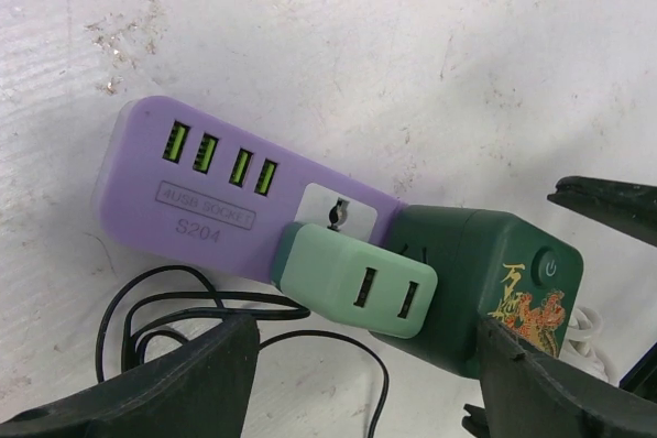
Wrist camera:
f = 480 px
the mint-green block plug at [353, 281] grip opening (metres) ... 0.025
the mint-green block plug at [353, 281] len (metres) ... 0.057
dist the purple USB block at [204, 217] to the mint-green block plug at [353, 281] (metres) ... 0.057
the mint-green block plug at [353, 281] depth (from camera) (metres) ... 0.143
